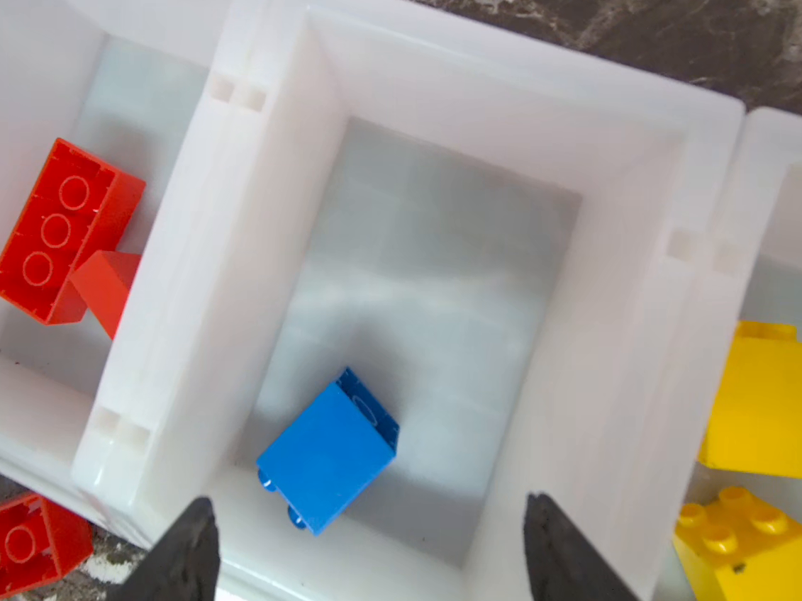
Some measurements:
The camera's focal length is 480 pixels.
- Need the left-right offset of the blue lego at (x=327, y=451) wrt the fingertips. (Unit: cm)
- Probably 1.2 centimeters to the left.
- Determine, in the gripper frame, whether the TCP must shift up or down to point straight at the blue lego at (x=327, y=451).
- Go down.
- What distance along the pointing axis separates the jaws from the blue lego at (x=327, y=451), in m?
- Something like 0.054 meters.
